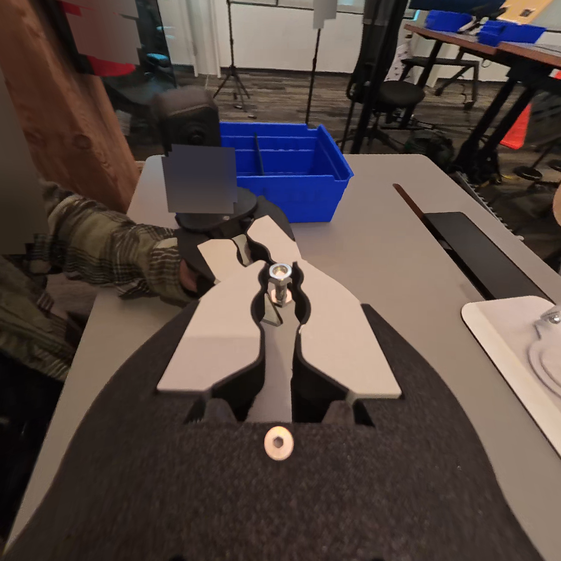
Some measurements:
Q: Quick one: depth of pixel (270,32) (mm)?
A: 3653
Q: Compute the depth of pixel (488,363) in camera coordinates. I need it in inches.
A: 12.1
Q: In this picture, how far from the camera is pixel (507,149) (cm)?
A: 271.4
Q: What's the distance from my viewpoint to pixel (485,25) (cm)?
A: 157.4
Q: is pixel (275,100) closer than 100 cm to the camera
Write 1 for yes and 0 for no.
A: 0
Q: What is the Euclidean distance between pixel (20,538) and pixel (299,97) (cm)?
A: 426.0
